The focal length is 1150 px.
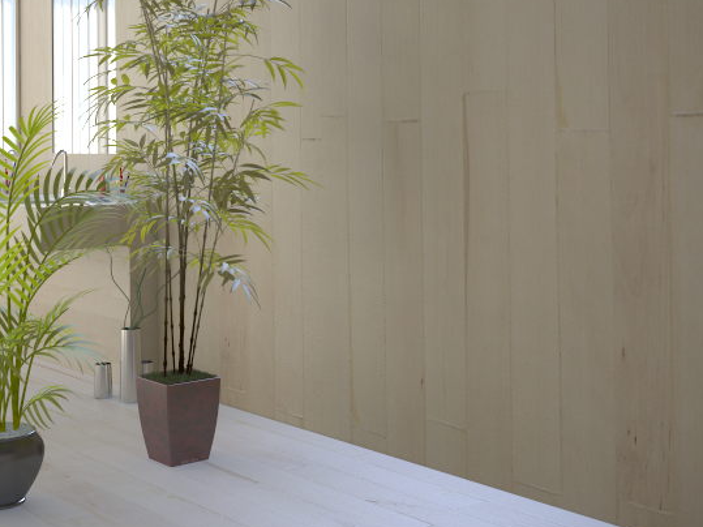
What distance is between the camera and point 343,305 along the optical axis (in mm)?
4001

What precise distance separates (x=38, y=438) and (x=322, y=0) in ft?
5.66

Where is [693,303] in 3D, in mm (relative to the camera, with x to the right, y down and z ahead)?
(853, 96, 2932)

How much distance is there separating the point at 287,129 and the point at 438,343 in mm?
1029

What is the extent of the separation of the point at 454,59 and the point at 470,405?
1.05 metres

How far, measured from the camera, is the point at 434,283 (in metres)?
3.64

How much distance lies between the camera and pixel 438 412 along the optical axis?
12.1 ft

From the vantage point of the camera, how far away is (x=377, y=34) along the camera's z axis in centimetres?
376

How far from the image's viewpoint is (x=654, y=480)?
10.1ft

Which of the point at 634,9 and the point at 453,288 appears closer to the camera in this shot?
the point at 634,9

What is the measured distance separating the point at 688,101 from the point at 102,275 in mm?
2943

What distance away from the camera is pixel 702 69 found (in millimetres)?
2843

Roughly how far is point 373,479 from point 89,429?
1.19 metres

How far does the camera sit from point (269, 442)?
404cm

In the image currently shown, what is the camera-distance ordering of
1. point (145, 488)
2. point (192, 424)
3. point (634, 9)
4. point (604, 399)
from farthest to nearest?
point (192, 424) → point (145, 488) → point (604, 399) → point (634, 9)

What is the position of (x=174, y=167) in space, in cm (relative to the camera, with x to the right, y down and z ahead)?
(-57, -31, 371)

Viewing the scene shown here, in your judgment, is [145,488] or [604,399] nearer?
[604,399]

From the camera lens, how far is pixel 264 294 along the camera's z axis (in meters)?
4.36

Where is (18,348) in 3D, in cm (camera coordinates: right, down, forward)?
(-96, 24, 337)

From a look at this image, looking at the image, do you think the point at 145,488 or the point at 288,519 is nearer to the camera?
the point at 288,519

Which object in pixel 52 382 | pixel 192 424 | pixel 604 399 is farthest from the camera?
pixel 52 382

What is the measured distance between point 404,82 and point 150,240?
1.68m

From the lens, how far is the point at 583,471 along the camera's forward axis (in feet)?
10.7
